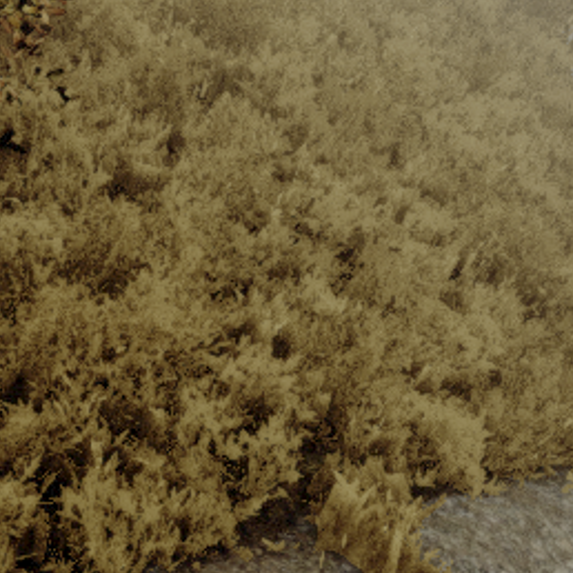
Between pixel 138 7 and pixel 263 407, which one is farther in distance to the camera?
pixel 138 7

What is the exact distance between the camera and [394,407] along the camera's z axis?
4.01 metres

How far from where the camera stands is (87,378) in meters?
3.36

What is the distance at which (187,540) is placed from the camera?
10.4 feet

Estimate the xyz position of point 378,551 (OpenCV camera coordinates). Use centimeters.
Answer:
(42, 124, 316)

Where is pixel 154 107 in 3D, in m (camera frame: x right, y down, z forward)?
(-1.02, -1.32, 5.65)

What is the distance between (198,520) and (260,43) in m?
4.49

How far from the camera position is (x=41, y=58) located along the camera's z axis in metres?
4.92

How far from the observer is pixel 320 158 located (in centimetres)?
629

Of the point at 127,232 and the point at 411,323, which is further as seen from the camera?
the point at 411,323

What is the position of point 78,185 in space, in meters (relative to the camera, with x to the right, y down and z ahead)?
(-1.30, -0.59, 4.49)

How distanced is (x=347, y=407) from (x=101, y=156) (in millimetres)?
2375

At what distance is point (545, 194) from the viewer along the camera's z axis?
7.61 metres

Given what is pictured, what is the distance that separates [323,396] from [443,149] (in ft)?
12.3

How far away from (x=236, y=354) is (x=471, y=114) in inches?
174

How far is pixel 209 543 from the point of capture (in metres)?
3.15

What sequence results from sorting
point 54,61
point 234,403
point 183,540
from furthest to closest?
point 54,61 → point 234,403 → point 183,540

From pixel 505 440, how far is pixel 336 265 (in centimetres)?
165

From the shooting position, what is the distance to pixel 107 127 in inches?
196

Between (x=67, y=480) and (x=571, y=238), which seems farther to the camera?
(x=571, y=238)

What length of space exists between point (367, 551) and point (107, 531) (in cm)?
121

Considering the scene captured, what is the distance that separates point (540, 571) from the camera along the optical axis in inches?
144

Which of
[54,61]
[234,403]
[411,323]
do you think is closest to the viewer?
[234,403]
